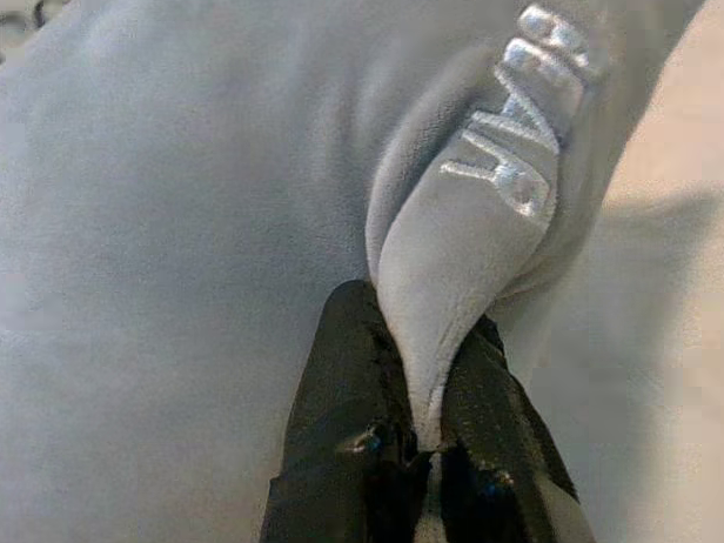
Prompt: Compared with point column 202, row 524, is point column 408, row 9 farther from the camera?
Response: Yes

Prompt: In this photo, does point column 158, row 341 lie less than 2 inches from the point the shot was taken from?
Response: No

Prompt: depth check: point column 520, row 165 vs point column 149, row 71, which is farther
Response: Point column 149, row 71

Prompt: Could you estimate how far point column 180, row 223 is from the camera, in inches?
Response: ~4.0 inches

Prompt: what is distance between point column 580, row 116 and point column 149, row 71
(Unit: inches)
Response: ~3.9 inches

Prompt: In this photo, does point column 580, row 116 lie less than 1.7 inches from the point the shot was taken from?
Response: No

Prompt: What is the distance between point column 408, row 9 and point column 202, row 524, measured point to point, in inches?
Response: ~4.5 inches

